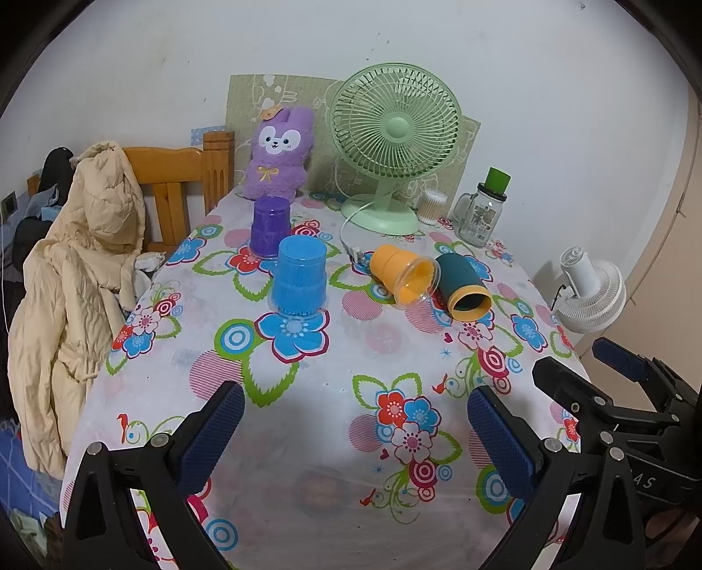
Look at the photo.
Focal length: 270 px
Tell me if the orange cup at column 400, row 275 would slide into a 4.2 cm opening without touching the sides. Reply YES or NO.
NO
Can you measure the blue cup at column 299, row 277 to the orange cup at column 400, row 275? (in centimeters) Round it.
12 cm
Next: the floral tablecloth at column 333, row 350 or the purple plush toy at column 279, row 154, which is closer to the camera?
The floral tablecloth
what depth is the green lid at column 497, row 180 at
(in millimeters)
477 mm
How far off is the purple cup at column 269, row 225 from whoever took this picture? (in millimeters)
351 mm
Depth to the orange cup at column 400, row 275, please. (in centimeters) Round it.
33 cm
